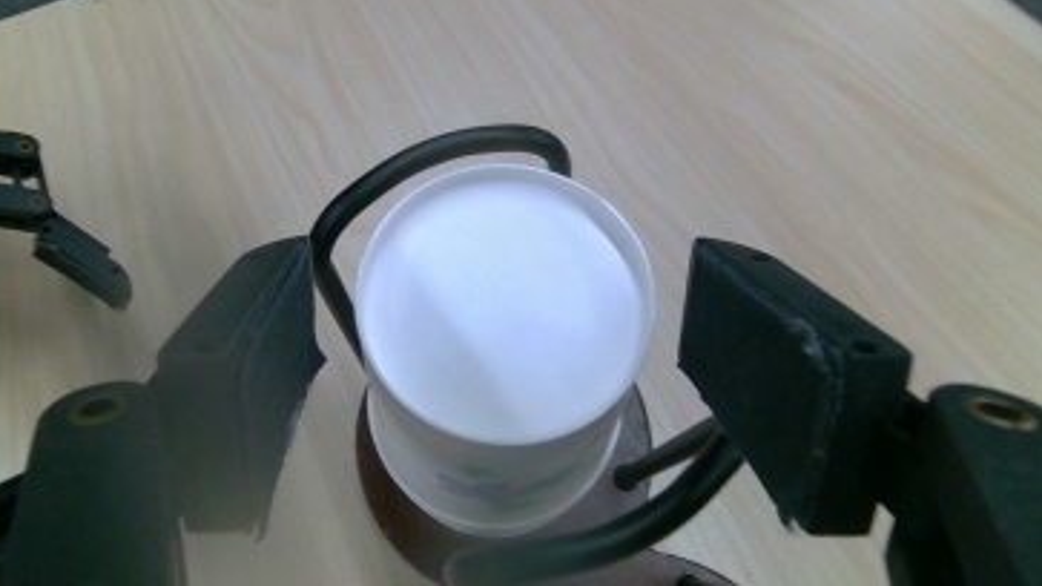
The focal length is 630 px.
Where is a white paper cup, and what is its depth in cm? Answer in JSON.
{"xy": [506, 305], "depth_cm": 11.8}
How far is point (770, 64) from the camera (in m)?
0.312
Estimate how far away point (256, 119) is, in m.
0.316
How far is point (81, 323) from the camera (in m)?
0.270
